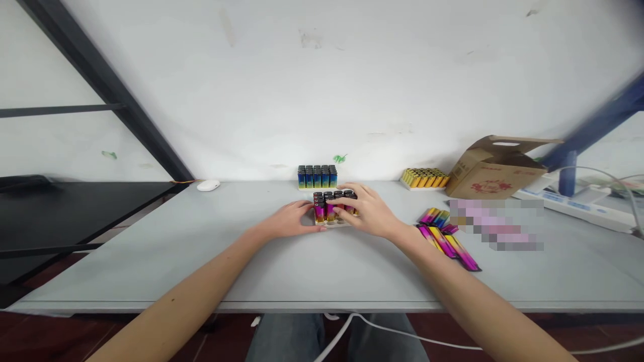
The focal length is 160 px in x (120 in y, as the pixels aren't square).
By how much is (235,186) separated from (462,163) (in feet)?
2.236

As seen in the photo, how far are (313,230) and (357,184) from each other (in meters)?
0.155

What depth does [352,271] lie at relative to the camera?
0.884 feet

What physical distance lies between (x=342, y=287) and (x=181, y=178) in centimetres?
62.1

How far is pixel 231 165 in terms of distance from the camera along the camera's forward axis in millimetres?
527

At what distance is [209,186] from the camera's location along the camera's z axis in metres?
0.492

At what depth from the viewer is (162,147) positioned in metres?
0.444

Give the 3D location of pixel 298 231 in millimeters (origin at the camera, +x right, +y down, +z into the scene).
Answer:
(-52, 131, 317)

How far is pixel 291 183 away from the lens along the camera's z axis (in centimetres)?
53.0

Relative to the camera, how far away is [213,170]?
53.6 centimetres

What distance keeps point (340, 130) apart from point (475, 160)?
0.356 meters

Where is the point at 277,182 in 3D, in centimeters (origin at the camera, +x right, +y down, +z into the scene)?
(-16.1, 0.6, 53.5)

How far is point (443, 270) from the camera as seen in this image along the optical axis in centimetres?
21.5

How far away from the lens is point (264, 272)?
26.8 cm

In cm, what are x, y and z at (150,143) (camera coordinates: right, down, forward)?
(-46.8, -13.4, 42.9)

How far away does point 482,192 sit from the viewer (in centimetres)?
43.6

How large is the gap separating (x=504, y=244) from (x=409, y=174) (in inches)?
11.33

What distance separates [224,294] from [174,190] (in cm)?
45.8
